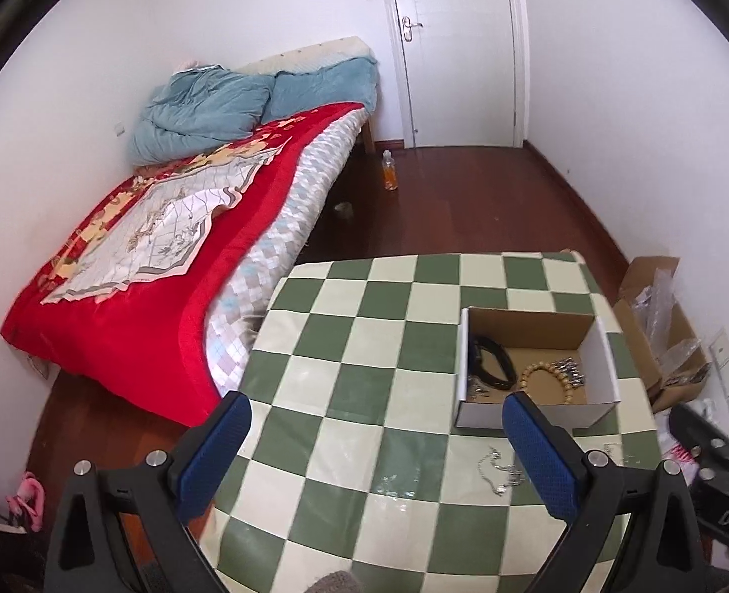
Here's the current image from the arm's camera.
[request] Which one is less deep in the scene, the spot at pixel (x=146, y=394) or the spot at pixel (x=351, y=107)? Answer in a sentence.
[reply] Of the spot at pixel (x=146, y=394) and the spot at pixel (x=351, y=107), the camera is closer to the spot at pixel (x=146, y=394).
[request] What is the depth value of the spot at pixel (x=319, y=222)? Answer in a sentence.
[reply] The spot at pixel (x=319, y=222) has a depth from the camera of 1.5 m.
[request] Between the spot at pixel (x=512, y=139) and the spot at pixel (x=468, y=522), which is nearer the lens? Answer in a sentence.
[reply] Of the two, the spot at pixel (x=468, y=522) and the spot at pixel (x=512, y=139), the one nearest the camera is the spot at pixel (x=468, y=522).
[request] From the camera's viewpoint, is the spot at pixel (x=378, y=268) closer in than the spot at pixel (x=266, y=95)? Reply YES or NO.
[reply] YES
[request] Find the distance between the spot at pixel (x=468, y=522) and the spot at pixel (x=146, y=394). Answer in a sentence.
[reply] The direct distance between the spot at pixel (x=468, y=522) and the spot at pixel (x=146, y=394) works out to 0.7 m.
